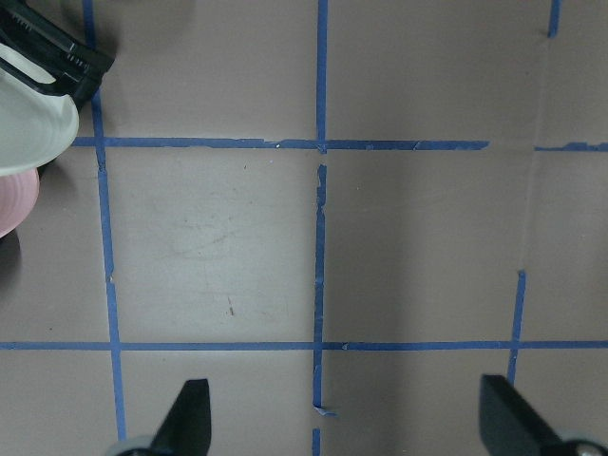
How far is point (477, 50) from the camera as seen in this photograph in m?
0.462

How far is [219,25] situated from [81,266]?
305 millimetres

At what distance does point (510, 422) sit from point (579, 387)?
0.534 metres

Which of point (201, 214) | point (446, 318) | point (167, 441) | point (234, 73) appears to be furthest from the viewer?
point (446, 318)

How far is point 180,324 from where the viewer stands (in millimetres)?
517

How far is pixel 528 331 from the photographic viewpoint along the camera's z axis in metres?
0.531

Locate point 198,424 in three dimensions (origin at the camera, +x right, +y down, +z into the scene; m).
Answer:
(-0.032, 0.058, 0.131)

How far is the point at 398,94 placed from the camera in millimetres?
470

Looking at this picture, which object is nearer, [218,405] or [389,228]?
[389,228]

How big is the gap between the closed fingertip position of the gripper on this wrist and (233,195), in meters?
0.354

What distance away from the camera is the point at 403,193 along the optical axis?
1.615 ft

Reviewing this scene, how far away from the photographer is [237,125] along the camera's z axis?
472 millimetres

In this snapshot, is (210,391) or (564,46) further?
(210,391)

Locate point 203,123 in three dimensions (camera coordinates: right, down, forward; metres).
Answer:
(-0.110, -0.113, 0.471)

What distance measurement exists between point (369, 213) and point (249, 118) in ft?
0.549

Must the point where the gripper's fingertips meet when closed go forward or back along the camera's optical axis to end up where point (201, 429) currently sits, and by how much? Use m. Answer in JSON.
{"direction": "back", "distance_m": 0.025}

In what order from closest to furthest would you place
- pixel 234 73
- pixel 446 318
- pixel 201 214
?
pixel 234 73, pixel 201 214, pixel 446 318

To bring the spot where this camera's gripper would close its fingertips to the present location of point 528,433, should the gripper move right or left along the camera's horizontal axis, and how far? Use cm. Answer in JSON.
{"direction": "right", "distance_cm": 4.4}

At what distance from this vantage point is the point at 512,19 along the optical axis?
45.7 centimetres

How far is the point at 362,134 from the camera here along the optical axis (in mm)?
478

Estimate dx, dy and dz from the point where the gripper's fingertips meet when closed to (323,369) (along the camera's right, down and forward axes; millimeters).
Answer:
(8, 111, 374)

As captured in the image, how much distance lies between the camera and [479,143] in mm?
482

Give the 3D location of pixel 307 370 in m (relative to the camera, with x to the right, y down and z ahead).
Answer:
(0.001, 0.171, 0.533)

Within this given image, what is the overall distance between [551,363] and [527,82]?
1.104 ft

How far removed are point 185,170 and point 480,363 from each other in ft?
1.366

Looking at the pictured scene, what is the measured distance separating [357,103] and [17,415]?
21.59 inches

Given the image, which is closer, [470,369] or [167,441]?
[167,441]
